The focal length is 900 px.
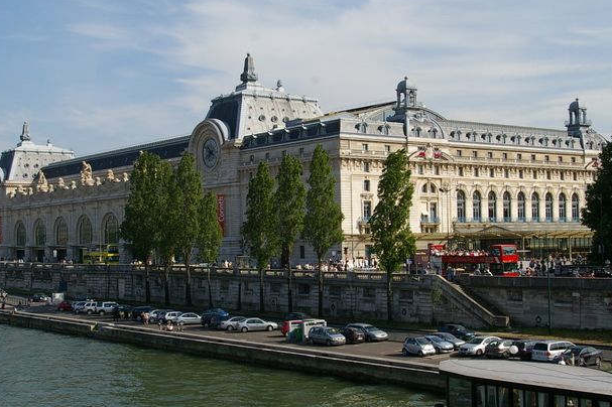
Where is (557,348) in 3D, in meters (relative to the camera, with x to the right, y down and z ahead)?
(11.89, 6.86, 42.74)

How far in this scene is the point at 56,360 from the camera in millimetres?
55701

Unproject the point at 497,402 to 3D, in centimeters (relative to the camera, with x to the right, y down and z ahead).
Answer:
(649, 675, 3044)

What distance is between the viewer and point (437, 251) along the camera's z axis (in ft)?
239

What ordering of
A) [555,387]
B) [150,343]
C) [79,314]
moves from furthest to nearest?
1. [79,314]
2. [150,343]
3. [555,387]

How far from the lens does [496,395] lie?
30.5 metres

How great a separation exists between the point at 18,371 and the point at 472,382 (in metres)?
30.6

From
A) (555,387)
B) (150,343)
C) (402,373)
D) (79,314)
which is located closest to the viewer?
(555,387)

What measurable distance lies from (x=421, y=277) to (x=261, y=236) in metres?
15.5

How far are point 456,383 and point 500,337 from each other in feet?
60.7

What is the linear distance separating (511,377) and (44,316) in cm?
5413

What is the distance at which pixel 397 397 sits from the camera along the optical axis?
40502 millimetres

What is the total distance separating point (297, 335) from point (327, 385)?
9.15 m

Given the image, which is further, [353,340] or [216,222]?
[216,222]

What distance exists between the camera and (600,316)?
51835 mm

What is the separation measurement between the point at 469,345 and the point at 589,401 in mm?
17306

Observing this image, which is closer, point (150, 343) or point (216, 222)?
point (150, 343)

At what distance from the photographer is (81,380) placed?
4787 centimetres

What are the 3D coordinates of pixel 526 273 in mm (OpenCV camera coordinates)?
(14817, 4712, 60606)

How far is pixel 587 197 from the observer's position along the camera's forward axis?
239 feet

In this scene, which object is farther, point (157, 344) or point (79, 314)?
point (79, 314)

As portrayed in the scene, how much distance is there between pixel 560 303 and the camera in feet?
176

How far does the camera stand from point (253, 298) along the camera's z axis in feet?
243
